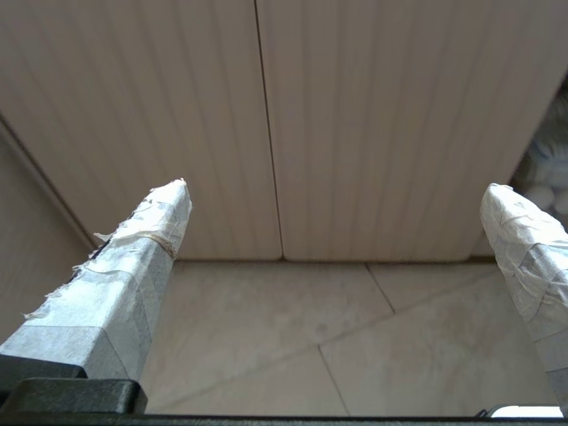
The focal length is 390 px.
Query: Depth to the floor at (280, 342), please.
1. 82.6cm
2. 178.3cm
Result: 1.
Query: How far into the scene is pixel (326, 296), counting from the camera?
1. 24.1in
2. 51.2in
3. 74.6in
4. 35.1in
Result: 4.
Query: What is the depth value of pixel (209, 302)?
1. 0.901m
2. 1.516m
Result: 1.
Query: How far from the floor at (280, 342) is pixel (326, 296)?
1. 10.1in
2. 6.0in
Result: 2.
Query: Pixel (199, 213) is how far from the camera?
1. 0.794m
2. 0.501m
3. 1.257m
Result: 1.
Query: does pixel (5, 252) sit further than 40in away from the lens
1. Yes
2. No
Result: 2.
